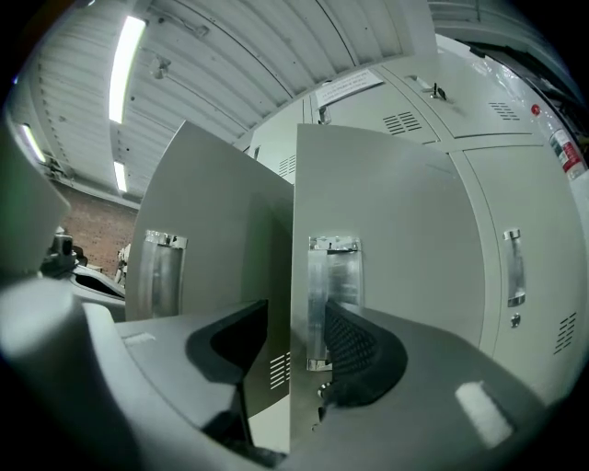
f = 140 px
Input: Between the point at [329, 198] and the point at [225, 221], which is further from where the shot was taken?
Output: The point at [225, 221]
Input: Between the point at [282, 178] and the point at [310, 233], which is further from where the shot was taken?
Output: The point at [282, 178]
Input: Between the point at [340, 182] and the point at [274, 155], which is further from where the shot was taken?
Output: The point at [274, 155]
Input: So how far away from us is the point at [290, 148] in this picture?
Output: ~14.7 in
Input: How far is the point at [310, 233] located from the point at [225, 221]?
Output: ~4.7 in
